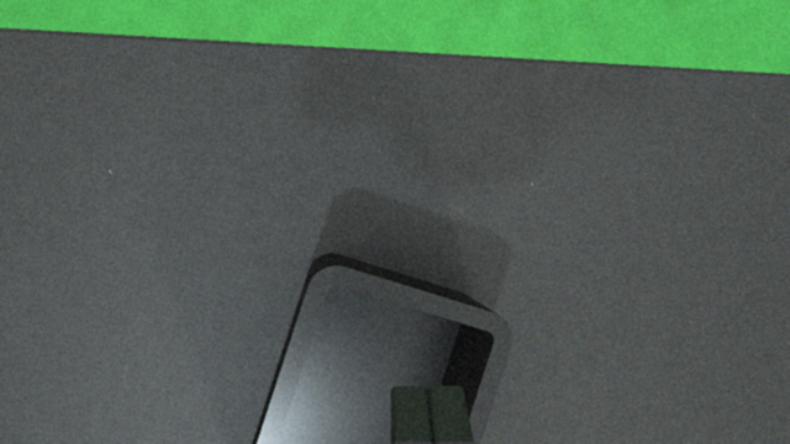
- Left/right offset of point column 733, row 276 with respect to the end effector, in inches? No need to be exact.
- 6 inches to the right
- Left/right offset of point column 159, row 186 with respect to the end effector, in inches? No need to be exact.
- 4 inches to the left
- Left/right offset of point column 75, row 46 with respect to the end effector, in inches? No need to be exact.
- 5 inches to the left
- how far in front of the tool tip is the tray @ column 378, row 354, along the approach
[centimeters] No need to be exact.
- Approximately 11 centimeters
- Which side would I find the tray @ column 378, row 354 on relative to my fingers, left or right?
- Left
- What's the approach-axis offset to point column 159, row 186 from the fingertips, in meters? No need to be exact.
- Approximately 0.13 meters
